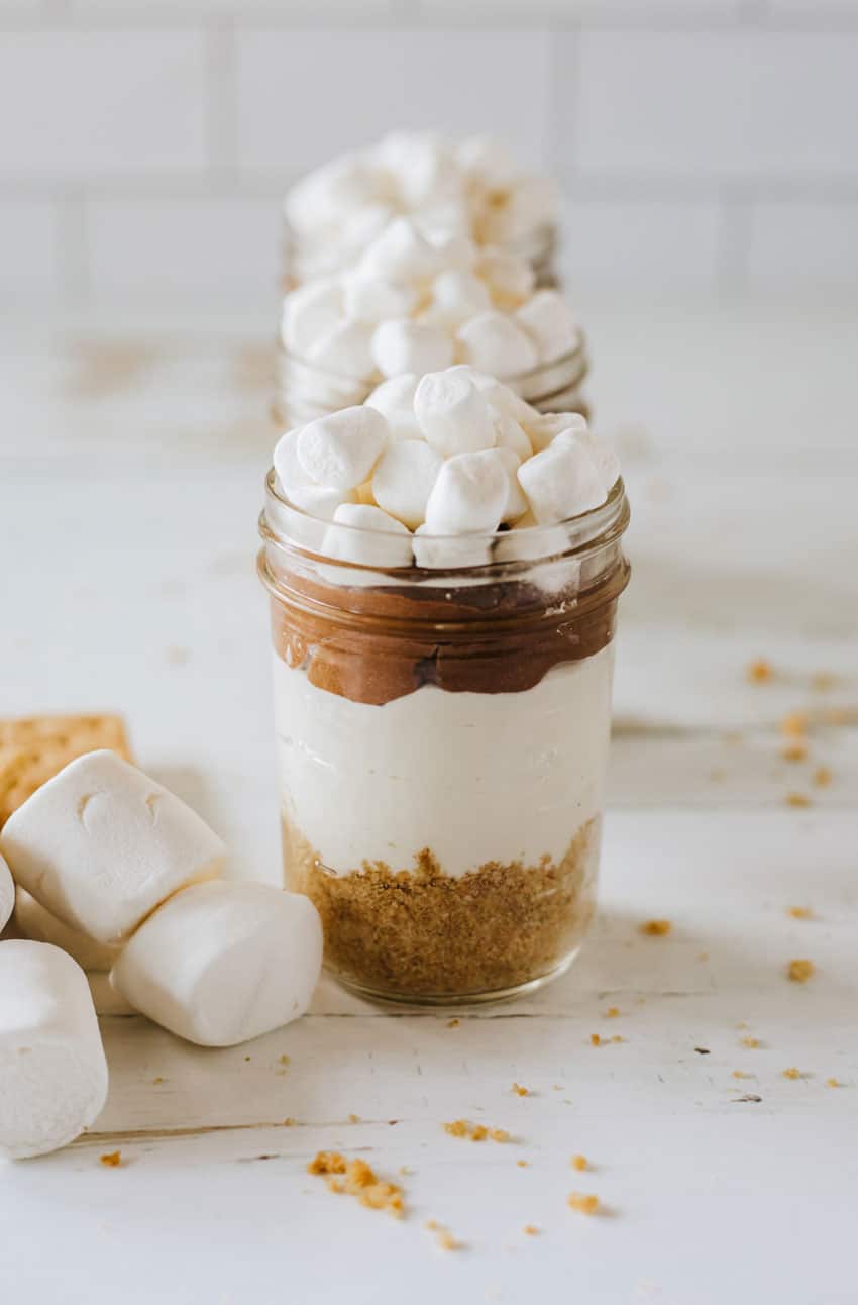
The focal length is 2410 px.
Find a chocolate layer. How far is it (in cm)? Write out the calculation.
Pixel: (438, 634)
Edges: (274, 639), (613, 626)
Apparent span = √((613 − 274)² + (639 − 626)²) = 339 px
True span ≈ 6.8 cm
Depth = focal length × true span ÷ apparent span = 2410 × 6.8 ÷ 339 = 48.3 cm
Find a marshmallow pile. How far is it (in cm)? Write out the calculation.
Pixel: (443, 473)
Edges: (277, 478), (618, 468)
Apparent span = √((618 − 277)² + (478 − 468)²) = 341 px
True span ≈ 6.8 cm
Depth = focal length × true span ÷ apparent span = 2410 × 6.8 ÷ 341 = 48.1 cm
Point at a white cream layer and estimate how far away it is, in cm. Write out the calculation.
Pixel: (443, 769)
Edges: (282, 779), (606, 756)
Apparent span = √((606 − 282)² + (779 − 756)²) = 325 px
True span ≈ 6.7 cm
Depth = focal length × true span ÷ apparent span = 2410 × 6.7 ÷ 325 = 49.7 cm
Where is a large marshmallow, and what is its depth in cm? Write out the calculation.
Pixel: (223, 962)
Edges: (114, 986), (320, 938)
Apparent span = √((320 − 114)² + (986 − 938)²) = 212 px
True span ≈ 4.4 cm
Depth = focal length × true span ÷ apparent span = 2410 × 4.4 ÷ 212 = 50.0 cm
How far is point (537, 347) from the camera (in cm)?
59.7
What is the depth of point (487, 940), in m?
0.51
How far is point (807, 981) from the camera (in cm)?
53.4
